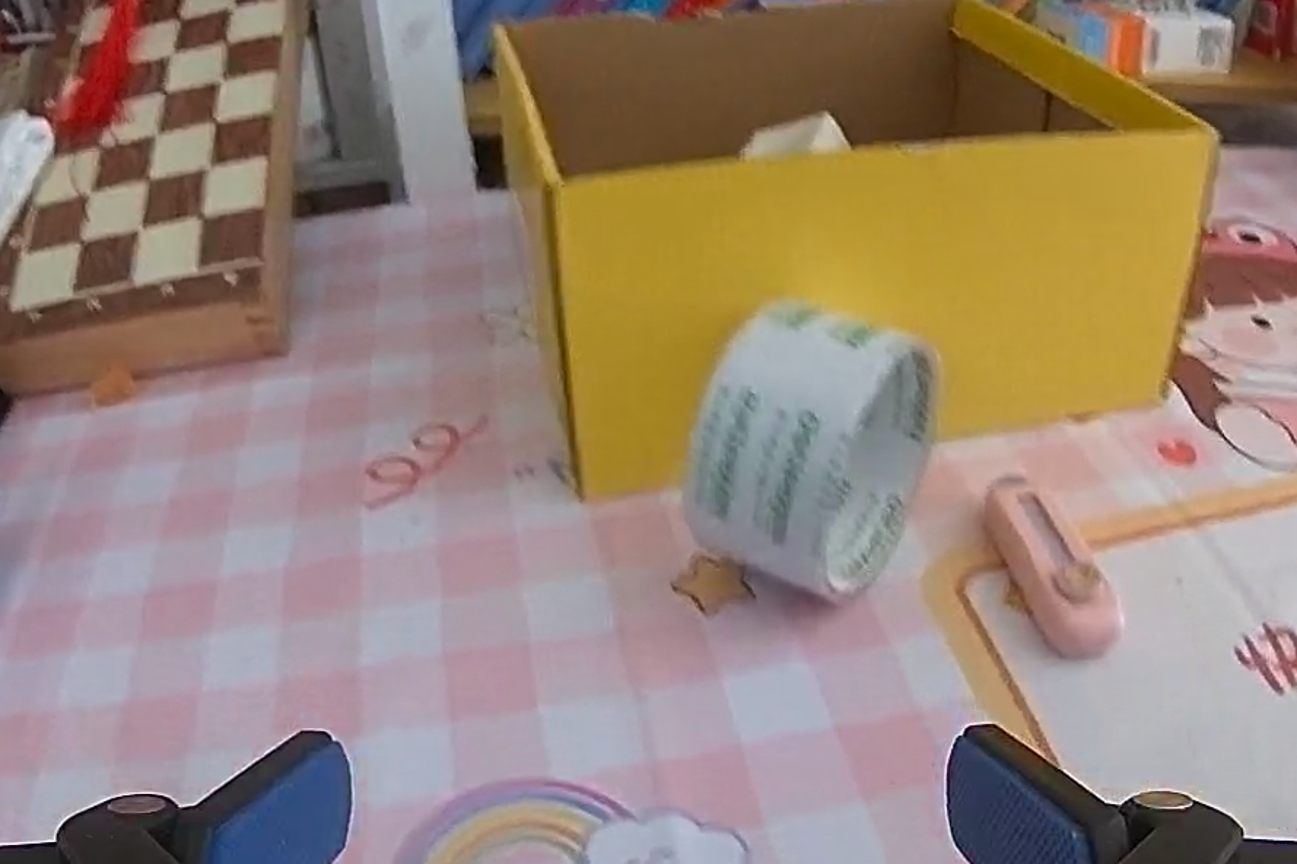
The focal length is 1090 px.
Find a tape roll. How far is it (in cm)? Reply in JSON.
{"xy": [814, 418], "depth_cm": 28.6}
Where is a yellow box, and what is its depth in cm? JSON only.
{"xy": [1017, 207], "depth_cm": 33.8}
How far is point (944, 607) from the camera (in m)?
0.329
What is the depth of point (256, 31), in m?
0.508
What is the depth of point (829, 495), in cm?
28.7
